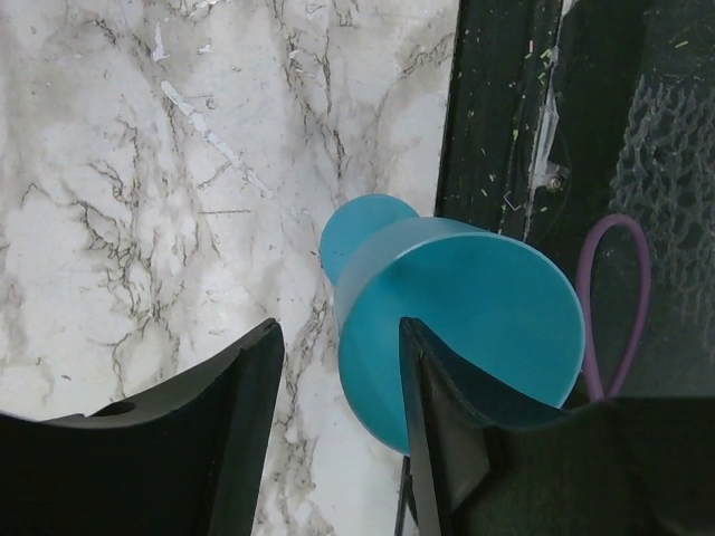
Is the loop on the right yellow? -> No, it's purple.
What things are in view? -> Blue cup, marble-patterned surface, purple loop, black gripper fingers.
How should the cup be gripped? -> Pinch its wall gently near the rim so it doesn't bend or tip.
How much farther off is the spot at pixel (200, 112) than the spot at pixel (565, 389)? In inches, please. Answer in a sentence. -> From the camera, the spot at pixel (200, 112) is more distant than the spot at pixel (565, 389) by 4.3 in.
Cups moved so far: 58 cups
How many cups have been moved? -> 58 cups have been moved so far.
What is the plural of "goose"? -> Geese.
